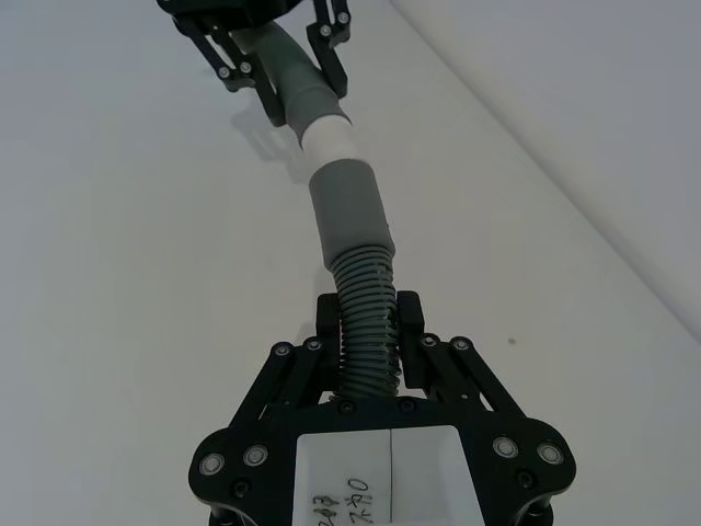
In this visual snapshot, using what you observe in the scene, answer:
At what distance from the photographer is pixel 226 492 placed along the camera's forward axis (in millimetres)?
96

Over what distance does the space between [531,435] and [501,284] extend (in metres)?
0.253

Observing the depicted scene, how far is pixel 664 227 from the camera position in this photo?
371 mm

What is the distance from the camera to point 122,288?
0.273 m

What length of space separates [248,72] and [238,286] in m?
0.144

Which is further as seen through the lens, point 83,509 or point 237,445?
point 83,509

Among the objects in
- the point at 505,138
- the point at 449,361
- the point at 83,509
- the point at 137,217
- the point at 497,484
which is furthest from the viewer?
the point at 505,138

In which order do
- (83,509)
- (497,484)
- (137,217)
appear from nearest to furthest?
(497,484)
(83,509)
(137,217)

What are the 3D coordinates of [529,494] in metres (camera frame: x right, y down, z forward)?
(0.039, 0.051, 0.094)

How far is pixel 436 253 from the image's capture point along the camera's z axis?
13.72 inches

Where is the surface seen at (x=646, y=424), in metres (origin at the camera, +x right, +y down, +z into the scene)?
(0.203, 0.112, 0.294)

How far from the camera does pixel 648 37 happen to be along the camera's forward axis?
0.328 metres

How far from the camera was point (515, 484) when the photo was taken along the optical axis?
9.6 centimetres

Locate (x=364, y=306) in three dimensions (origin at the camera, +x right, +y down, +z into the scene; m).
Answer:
(0.004, 0.016, 0.158)

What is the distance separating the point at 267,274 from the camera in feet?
0.974

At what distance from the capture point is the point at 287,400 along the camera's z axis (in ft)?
0.428

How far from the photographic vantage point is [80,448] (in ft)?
0.730

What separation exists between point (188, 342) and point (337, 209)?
152mm

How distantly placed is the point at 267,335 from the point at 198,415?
0.061 m

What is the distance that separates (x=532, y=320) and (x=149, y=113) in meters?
0.350

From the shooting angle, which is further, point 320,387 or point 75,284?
point 75,284

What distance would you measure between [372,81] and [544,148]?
0.185 meters

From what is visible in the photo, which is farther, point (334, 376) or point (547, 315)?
point (547, 315)
